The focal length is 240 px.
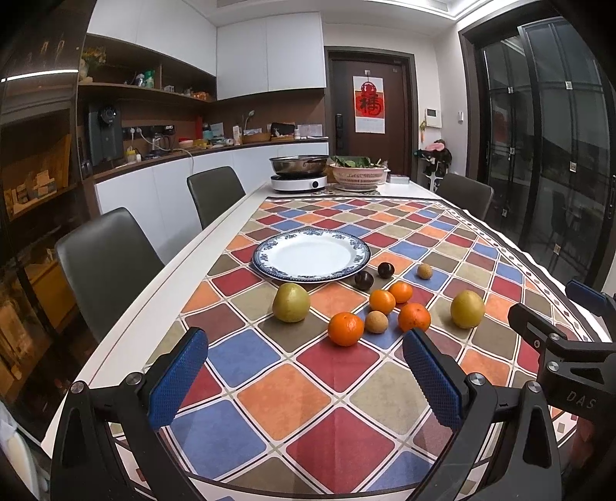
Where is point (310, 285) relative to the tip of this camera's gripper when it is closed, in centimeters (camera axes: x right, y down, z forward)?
(0.8, 0.1, 23.8)

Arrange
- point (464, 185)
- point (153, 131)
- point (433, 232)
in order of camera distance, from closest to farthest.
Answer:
point (433, 232)
point (464, 185)
point (153, 131)

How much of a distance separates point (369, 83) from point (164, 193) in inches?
90.89

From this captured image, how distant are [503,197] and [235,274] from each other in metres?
2.028

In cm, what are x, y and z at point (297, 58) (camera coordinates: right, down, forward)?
(-7.4, -179.7, 151.6)

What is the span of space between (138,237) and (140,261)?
0.094m

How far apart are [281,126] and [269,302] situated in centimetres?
221.0

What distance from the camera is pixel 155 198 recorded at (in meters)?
0.991

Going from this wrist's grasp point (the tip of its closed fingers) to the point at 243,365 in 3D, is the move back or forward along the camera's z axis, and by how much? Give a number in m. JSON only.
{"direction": "forward", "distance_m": 0.105}

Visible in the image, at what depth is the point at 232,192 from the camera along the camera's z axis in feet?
3.604

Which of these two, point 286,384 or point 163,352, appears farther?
point 163,352

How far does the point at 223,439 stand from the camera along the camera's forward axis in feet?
0.513

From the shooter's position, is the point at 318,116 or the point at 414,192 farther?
the point at 318,116

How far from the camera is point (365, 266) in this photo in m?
0.410

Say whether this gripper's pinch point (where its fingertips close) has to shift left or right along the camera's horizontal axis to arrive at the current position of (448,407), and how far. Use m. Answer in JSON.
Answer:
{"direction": "right", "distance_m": 0.049}

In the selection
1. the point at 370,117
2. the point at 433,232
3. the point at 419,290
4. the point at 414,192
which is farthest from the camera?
the point at 370,117

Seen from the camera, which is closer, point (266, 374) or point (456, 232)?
point (266, 374)

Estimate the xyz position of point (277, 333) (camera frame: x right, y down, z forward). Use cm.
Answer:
(-3.4, 8.7, 28.1)

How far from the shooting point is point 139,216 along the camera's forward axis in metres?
0.881

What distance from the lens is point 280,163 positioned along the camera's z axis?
0.941m

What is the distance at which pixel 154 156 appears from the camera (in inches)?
50.35

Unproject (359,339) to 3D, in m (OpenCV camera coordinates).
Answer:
(0.060, 0.085, 0.246)

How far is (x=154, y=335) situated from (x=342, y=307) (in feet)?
0.878

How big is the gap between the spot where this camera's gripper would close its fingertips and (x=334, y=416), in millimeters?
118

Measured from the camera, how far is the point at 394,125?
2164 mm

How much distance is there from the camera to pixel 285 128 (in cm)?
204.8

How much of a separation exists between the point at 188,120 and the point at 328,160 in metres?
1.664
